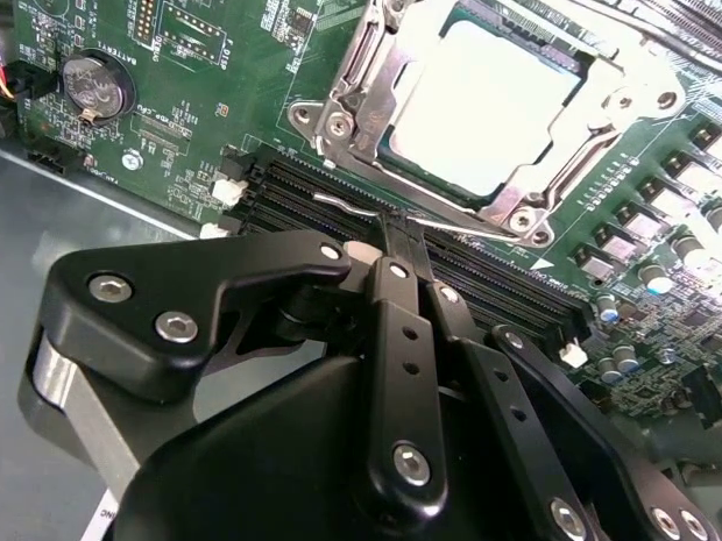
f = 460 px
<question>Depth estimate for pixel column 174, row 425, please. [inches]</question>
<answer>Somewhere near 2.7 inches.</answer>
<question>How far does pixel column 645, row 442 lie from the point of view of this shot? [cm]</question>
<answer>22.0 centimeters.</answer>
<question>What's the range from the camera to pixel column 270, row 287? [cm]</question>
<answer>I'd say 9.9 centimeters.</answer>
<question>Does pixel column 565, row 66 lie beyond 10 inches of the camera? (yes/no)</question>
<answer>no</answer>
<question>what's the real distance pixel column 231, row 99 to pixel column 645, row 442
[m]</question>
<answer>approx 0.236 meters</answer>
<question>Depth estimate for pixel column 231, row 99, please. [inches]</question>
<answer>That's 6.0 inches.</answer>
